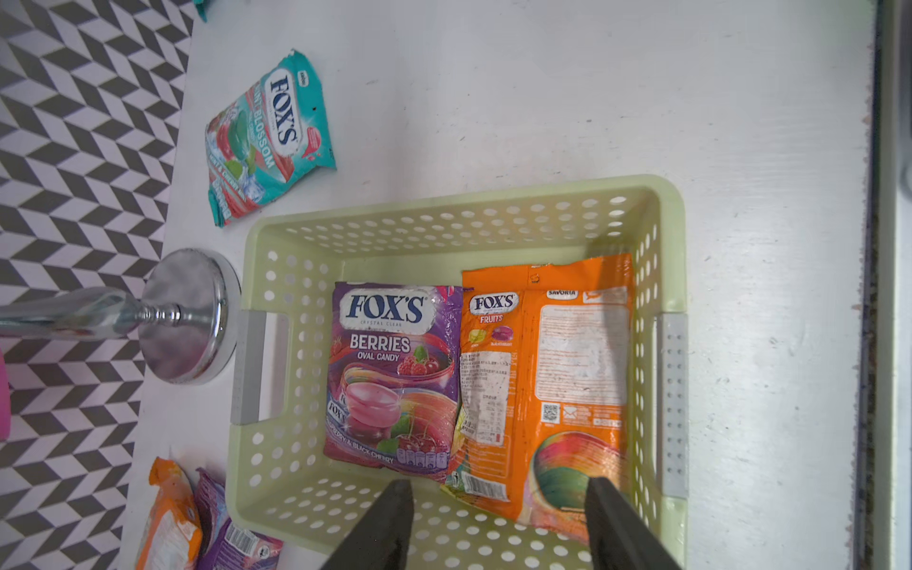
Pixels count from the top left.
Looking at this image, which object is farther from the gripper's fingertips: the pale green basket at [299, 497] or the purple bag at [394, 353]?
=> the pale green basket
In the frame, is the orange candy bag at [546, 317] to the right or to the left of the purple bag at [394, 353]?
=> right
Should the orange candy bag at [546, 317] go down or up in the frame in order to reach the pale green basket at [299, 497]?
=> down
